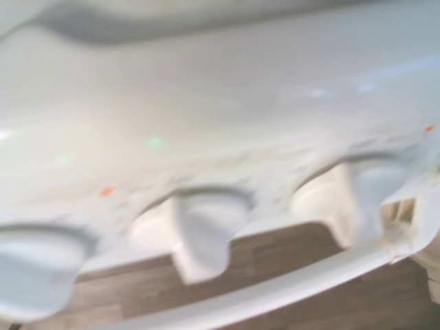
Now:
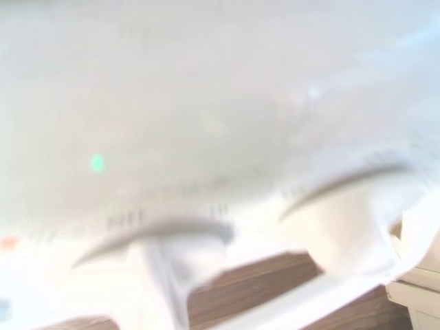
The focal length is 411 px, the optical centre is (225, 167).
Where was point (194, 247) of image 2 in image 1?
[224, 203]
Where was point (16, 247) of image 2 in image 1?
[111, 192]
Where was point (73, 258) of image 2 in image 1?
[145, 203]
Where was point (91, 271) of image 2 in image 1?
[156, 212]
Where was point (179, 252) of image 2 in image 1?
[214, 205]
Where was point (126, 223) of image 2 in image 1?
[180, 182]
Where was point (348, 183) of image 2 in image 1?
[339, 165]
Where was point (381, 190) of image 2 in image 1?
[364, 171]
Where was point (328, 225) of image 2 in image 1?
[322, 194]
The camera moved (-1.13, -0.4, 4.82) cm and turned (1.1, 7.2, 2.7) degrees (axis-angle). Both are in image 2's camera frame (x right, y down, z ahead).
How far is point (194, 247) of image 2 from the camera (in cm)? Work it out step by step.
Same point in image 1: (224, 203)
Lens distortion: small
Without the rotation = (224, 203) rotated by (-1.1, -7.2, -2.7) degrees = (174, 213)
Disparity in y = 213 - 247 = -34 px
Pixels from centre = 213 - 167 = 46 px
Depth = (focal length * move down - pixels from centre * move ahead) / disparity = (411 * (-0.4) - 46 * 4.82) / (-34) = (-164.4 - 221.72) / (-34) = -386.12 / (-34) = 11.4 cm
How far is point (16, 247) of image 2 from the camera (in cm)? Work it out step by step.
Same point in image 1: (111, 192)
Lens distortion: small
Without the rotation = (111, 192) rotated by (-1.1, -7.2, -2.7) degrees = (54, 208)
Disparity in y = 208 - 247 = -39 px
Pixels from centre = 208 - 167 = 41 px
Depth = (focal length * move down - pixels from centre * move ahead) / disparity = (411 * (-0.4) - 41 * 4.82) / (-39) = (-164.4 - 197.62) / (-39) = -362.02 / (-39) = 9.3 cm
